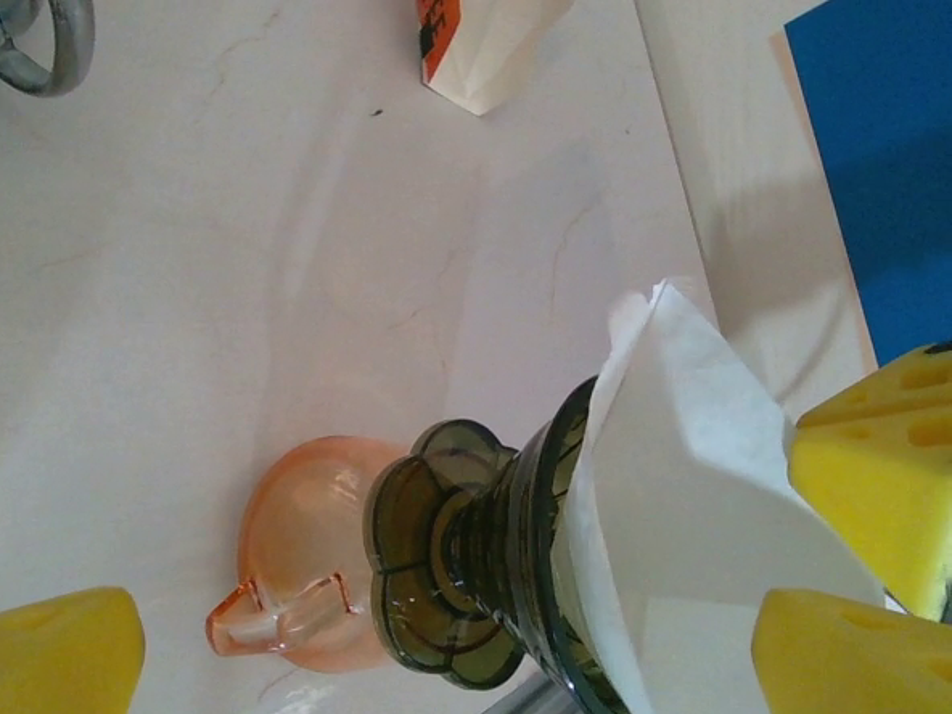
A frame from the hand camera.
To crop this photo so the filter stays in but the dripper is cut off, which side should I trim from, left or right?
Left.

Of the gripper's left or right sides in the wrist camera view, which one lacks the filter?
Left.

